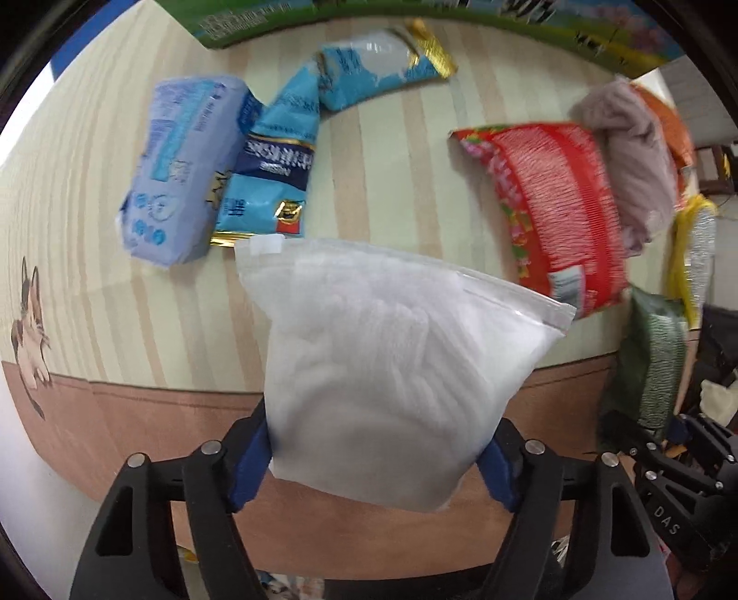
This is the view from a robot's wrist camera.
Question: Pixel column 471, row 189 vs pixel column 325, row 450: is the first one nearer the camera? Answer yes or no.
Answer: no

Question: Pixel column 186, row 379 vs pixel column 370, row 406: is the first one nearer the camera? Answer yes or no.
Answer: no

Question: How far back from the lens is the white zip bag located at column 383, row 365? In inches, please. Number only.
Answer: 3

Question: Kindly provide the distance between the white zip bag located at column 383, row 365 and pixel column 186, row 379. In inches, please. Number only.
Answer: 7

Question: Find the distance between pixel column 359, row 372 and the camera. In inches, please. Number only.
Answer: 3

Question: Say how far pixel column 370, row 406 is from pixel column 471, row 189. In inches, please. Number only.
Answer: 5

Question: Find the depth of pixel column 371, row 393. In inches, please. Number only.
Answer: 3

